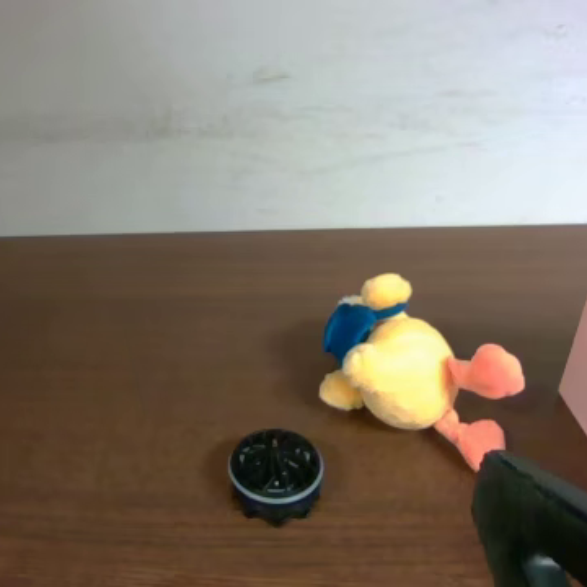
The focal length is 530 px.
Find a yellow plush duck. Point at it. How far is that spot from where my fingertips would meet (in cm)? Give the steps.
Where the fingertips would meet: pixel (223, 482), depth ≈ 9.5 cm
Yellow plush duck: pixel (401, 375), depth ≈ 30.4 cm
Ahead = object depth - fingertip depth = 30.4 - 9.5 = 20.9 cm
Right of the fingertips ≈ 10.1 cm
Down from the fingertips ≈ 1.3 cm
Distance = sqrt(ahead^2 + right^2 + down^2) = sqrt(20.9^2 + 10.1^2 + 1.3^2) = 23.2 cm
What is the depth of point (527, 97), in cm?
52.4
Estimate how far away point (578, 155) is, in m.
0.547
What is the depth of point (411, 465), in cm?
31.0
